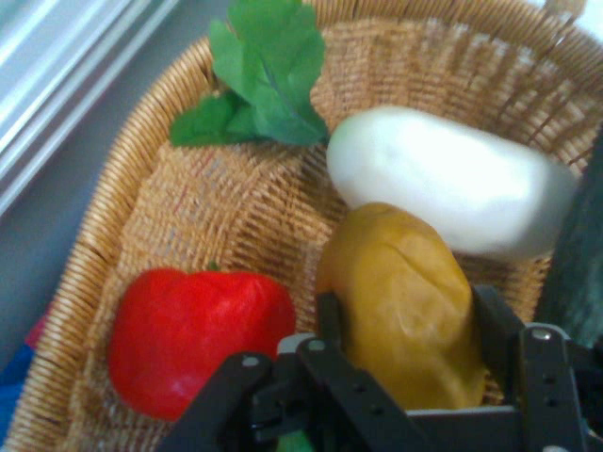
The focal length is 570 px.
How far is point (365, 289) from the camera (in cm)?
17.3
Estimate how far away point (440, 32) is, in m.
0.298
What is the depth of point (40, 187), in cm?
46.1
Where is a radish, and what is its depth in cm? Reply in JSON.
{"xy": [453, 179], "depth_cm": 25.6}
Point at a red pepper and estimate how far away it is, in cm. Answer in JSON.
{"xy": [198, 334], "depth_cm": 22.1}
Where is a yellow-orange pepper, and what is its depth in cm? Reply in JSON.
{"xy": [404, 302], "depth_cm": 16.8}
